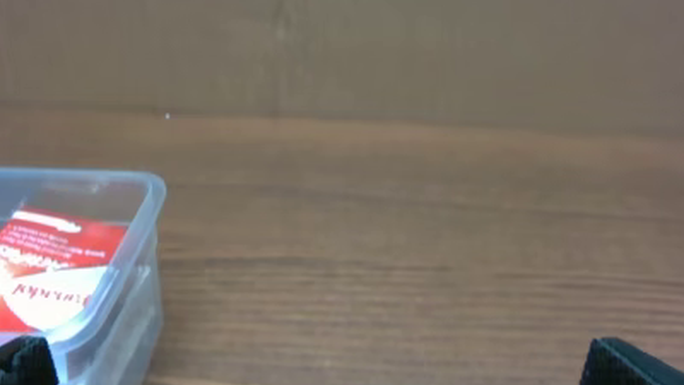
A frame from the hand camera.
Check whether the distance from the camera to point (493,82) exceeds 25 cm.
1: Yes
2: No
1

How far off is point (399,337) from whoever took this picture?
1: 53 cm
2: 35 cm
2

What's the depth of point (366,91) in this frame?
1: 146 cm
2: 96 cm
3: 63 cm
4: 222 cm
3

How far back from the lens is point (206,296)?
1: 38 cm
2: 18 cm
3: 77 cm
1

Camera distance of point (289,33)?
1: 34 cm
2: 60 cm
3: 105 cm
2

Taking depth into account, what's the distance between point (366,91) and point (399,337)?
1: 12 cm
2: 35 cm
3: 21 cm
2

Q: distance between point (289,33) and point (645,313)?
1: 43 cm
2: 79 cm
1

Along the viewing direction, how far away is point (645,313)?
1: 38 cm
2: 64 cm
1

